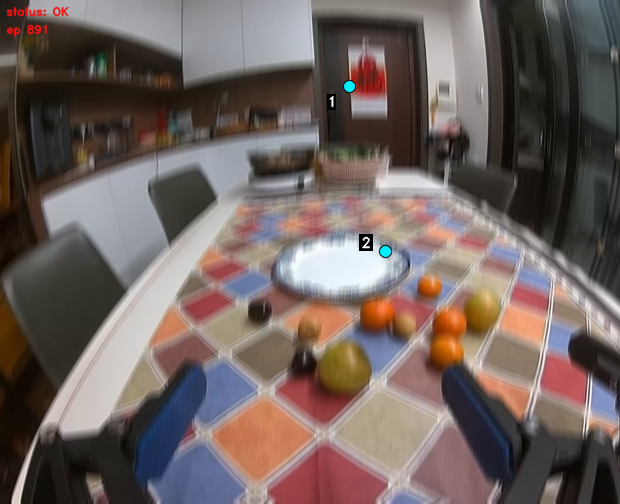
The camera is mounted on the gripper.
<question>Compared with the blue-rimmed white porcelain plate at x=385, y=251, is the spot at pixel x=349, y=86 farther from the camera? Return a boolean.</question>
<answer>true</answer>
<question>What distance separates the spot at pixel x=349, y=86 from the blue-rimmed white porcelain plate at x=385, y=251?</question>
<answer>~2334 millimeters</answer>
